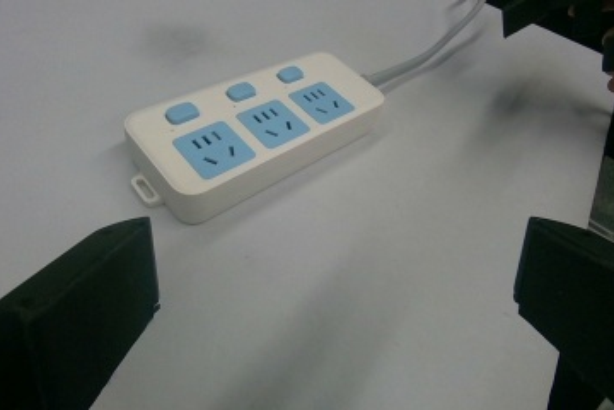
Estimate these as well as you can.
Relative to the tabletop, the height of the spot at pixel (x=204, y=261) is 0.0 inches.
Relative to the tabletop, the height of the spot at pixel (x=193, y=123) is 1.1 inches.
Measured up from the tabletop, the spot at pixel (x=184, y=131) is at 1.1 inches.
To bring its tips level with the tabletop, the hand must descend 3.5 inches.
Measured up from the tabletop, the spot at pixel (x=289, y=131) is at 1.2 inches.
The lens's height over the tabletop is 7.1 inches.
